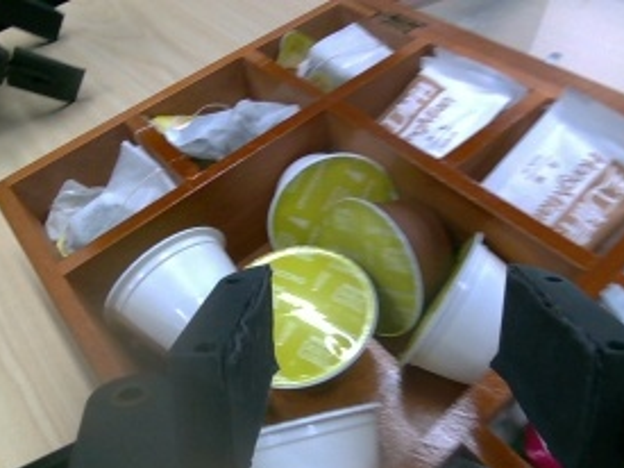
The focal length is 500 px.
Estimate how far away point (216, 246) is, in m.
0.18
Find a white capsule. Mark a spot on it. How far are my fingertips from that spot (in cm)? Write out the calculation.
Where the fingertips would meet: pixel (385, 300), depth ≈ 11.2 cm
White capsule: pixel (457, 314), depth ≈ 14.6 cm
Forward = object depth − fingertip depth = 14.6 − 11.2 = 3.4 cm
Right of the fingertips ≈ 2.4 cm
Down from the fingertips ≈ 0.6 cm
Total distance = √(forward² + right² + down²) = √(3.4² + 2.4² + 0.6²) = 4.2 cm
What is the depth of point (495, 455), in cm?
11.8
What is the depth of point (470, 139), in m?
0.18
